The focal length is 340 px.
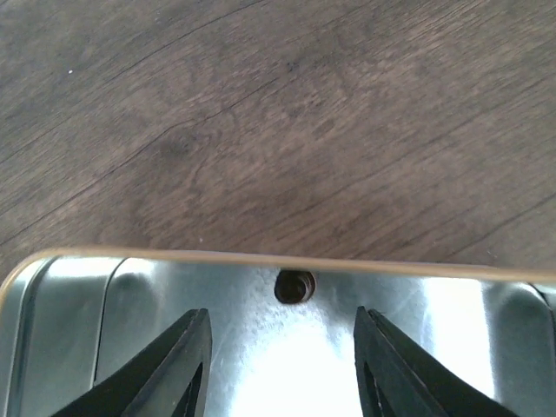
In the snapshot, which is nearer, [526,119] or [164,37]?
[526,119]

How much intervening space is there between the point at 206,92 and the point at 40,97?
91mm

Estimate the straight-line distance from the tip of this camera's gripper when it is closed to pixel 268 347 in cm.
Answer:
4.5

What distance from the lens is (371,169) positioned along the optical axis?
14.7cm

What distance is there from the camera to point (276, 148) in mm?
155

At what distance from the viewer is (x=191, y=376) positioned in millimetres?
78

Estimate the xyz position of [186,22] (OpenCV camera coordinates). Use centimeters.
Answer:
(-4.6, -9.5, 17.2)

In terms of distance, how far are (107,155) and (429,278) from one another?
15.6 cm

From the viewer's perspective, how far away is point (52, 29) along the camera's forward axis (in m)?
0.182

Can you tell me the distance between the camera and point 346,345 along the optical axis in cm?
13.2

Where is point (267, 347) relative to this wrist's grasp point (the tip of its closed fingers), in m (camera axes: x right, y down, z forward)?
(-0.005, 0.021, 0.040)

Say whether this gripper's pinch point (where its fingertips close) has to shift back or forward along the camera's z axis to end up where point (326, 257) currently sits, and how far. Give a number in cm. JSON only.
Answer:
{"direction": "forward", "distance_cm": 4.9}

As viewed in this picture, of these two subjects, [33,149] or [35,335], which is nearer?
[35,335]

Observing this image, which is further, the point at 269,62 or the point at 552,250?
the point at 269,62

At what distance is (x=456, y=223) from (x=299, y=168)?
0.229 feet

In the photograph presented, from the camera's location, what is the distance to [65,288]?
5.77 inches

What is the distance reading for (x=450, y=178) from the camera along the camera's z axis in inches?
5.59

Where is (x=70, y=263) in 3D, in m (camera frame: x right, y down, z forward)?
(-0.092, 0.025, 0.150)

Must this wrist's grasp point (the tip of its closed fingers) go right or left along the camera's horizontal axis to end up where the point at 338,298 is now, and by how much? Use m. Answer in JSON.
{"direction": "right", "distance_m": 0.023}

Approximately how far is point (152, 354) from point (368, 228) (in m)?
0.102

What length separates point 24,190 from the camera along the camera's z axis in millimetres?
169

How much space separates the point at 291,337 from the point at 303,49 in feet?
0.425

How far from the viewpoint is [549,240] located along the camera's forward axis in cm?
13.3

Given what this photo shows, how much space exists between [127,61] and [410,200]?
0.155m

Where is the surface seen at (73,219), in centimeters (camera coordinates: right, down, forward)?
(-9.8, 0.5, 16.3)
